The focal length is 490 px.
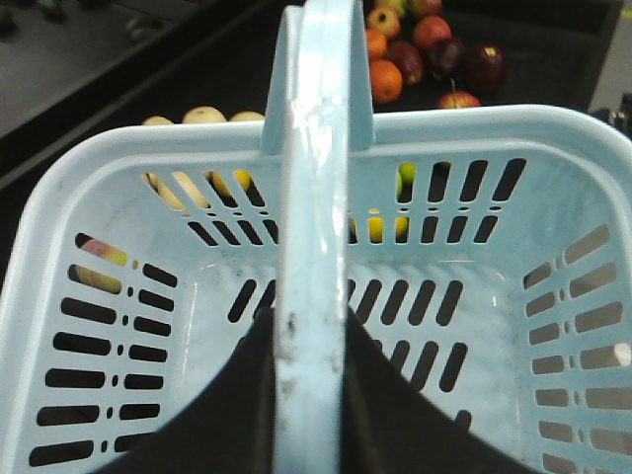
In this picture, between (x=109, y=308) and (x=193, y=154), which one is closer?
(x=193, y=154)

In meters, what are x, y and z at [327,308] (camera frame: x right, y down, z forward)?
(0.004, 0.017, 0.094)

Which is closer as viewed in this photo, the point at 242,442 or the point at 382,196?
the point at 242,442

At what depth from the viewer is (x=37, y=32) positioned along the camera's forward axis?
4.088 feet

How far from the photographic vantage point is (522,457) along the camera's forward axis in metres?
0.28

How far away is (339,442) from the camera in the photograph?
0.271ft

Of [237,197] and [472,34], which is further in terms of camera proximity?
[472,34]

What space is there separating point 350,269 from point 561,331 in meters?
0.14

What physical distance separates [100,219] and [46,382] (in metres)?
0.08

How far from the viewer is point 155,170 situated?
0.25 metres

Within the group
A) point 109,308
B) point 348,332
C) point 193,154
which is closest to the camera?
point 348,332

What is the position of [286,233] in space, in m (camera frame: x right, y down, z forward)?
(-0.004, 0.003, 0.103)

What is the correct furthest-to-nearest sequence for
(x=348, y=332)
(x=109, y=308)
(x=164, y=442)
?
(x=109, y=308) → (x=348, y=332) → (x=164, y=442)

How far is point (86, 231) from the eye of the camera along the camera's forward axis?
0.25 m

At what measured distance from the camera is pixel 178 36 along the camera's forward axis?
1067 mm

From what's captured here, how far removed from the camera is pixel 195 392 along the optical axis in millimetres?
323

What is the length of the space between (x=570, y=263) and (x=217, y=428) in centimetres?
23.3

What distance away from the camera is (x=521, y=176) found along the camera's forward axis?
236 millimetres

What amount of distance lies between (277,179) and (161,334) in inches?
5.87

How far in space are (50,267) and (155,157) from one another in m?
0.07

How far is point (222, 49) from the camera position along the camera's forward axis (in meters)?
1.05

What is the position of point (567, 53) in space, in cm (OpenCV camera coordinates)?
(54.2, -34.0, 101.7)

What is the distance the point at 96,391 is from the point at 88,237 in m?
0.08
